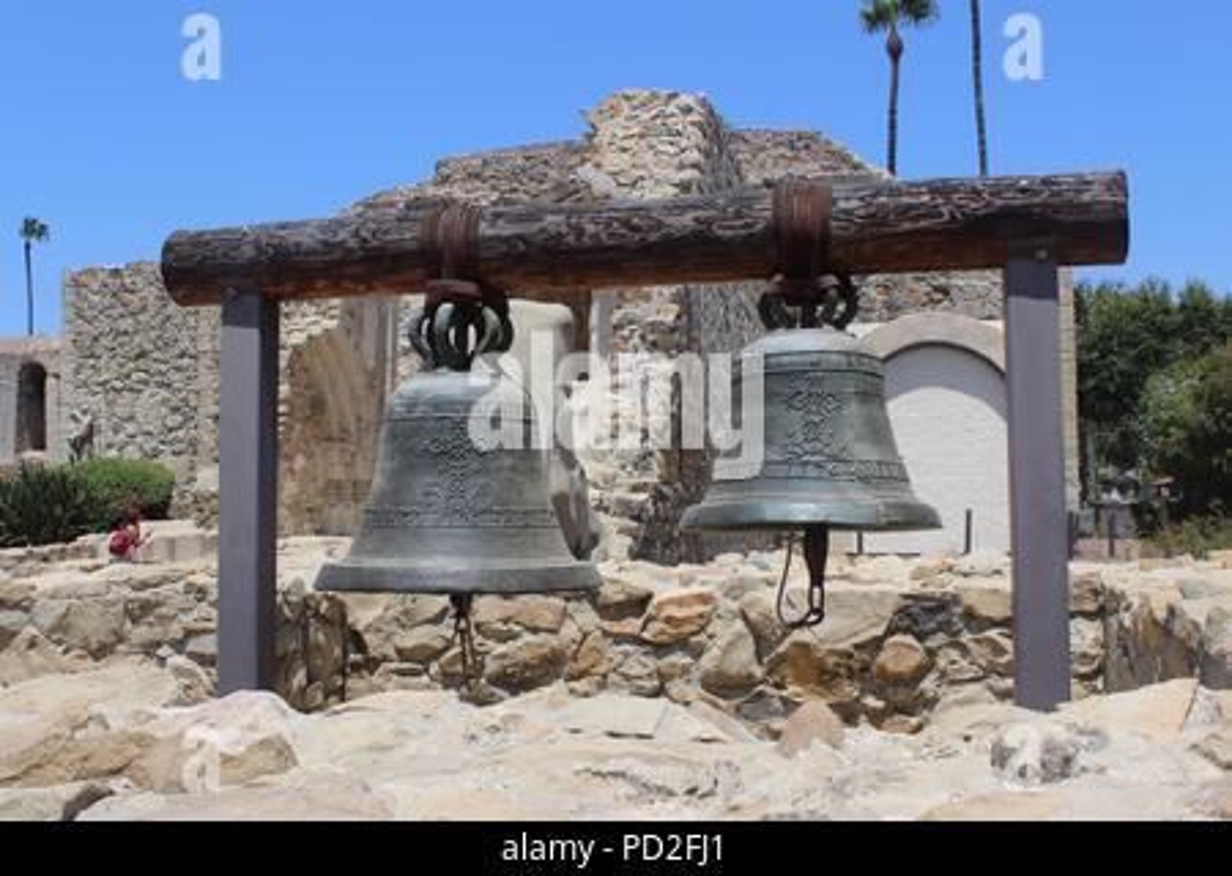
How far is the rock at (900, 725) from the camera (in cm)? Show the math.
Opposite edges: (881, 722), (924, 726)
Real size ~ 17.8 cm
Size in pixels = sqrt((924 - 881)**2 + (726 - 722)**2) = 43 px
Focal length ~ 1260 px
Distance from the camera = focal length * real size / size in pixels = 1260 * 17.8 / 43 = 521.6 cm
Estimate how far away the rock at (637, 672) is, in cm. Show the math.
Opposite edges: (607, 678), (661, 678)
Real size ~ 23.2 cm
Size in pixels = 661 - 607 = 54 px
Distance from the camera = focal length * real size / size in pixels = 1260 * 23.2 / 54 = 541.3 cm
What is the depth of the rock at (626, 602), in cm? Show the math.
Opposite edges: (592, 597), (653, 597)
Real size ~ 26.4 cm
Size in pixels = 653 - 592 = 61 px
Distance from the camera = focal length * real size / size in pixels = 1260 * 26.4 / 61 = 545.3 cm
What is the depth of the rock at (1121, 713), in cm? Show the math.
Opposite edges: (1062, 714), (1198, 685)
Real size ~ 30.1 cm
Size in pixels = sqrt((1198 - 1062)**2 + (714 - 685)**2) = 139 px
Distance from the camera = focal length * real size / size in pixels = 1260 * 30.1 / 139 = 272.8 cm
